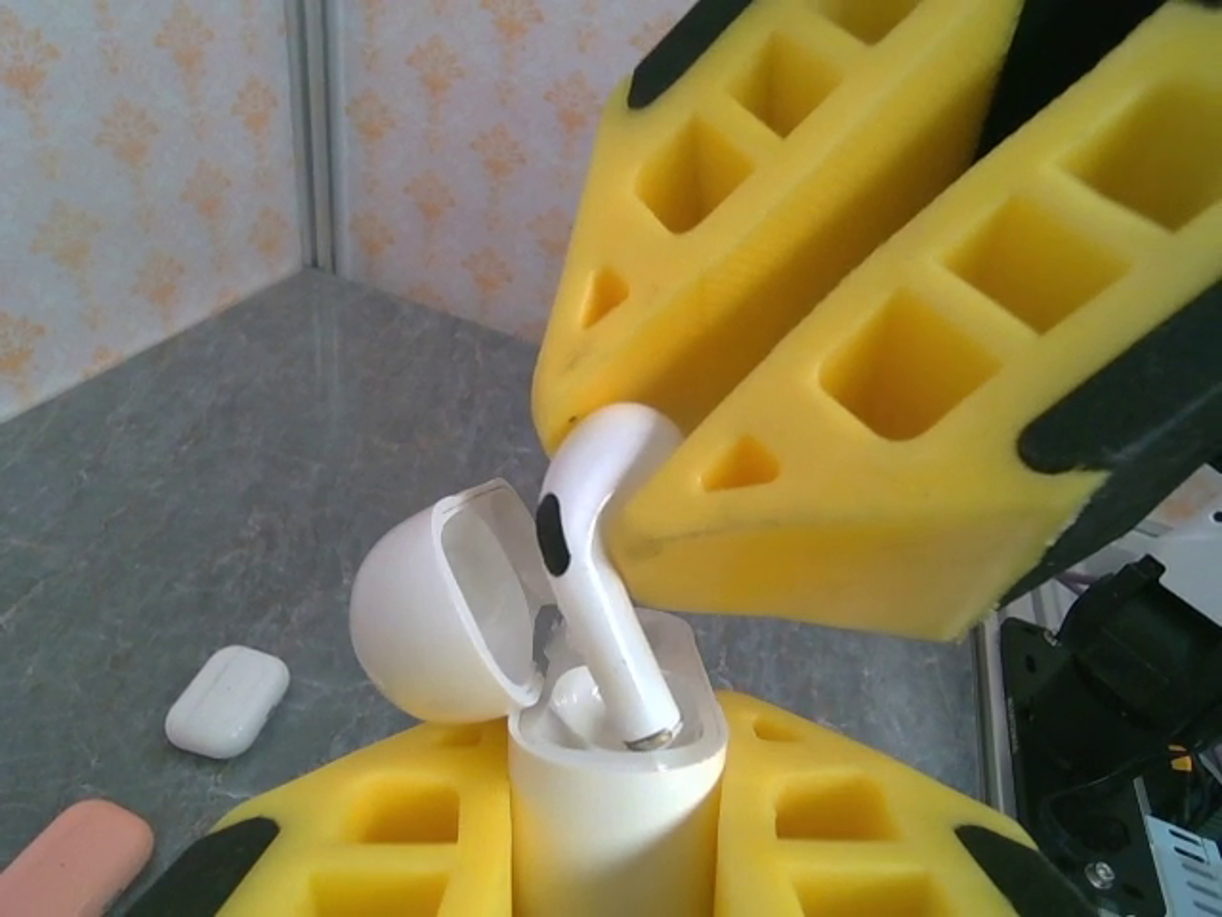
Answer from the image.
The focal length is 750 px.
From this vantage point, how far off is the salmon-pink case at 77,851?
317 mm
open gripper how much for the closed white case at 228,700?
44 mm
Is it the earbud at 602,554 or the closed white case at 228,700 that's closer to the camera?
the earbud
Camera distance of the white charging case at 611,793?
62 mm
